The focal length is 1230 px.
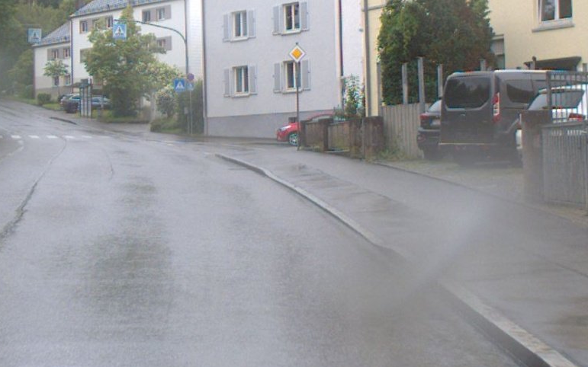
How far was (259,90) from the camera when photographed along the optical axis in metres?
62.4

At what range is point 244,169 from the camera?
29.0m

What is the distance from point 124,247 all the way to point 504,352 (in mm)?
6245

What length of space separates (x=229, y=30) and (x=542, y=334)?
56875mm

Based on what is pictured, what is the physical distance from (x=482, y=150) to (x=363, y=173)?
2.38 m

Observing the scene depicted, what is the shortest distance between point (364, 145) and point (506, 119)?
302 inches

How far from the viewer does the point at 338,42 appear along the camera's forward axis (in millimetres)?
58695

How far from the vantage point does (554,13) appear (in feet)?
120

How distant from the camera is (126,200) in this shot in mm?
19266

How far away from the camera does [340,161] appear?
28784 mm

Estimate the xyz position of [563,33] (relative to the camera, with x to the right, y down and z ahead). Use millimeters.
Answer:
(7465, -3977, 34695)

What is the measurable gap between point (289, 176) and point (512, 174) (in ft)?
17.4

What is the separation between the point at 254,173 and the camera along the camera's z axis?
27.3 m

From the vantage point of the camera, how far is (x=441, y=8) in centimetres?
3320

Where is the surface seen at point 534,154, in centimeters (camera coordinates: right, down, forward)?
(333, -39, 1743)

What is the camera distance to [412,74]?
33291 millimetres

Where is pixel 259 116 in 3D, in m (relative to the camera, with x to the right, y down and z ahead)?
(-1.73, -3.28, 62.50)
